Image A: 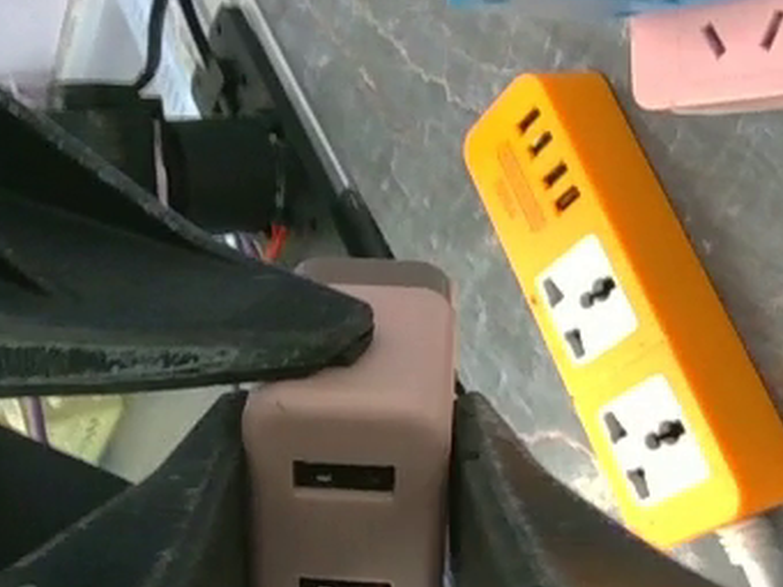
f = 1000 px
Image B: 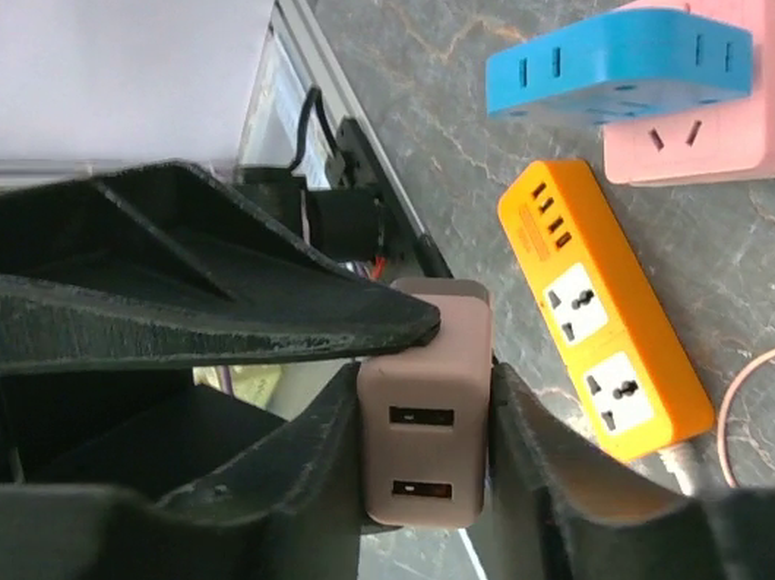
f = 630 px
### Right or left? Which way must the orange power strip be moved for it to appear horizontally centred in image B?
Left

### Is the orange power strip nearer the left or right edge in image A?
Right

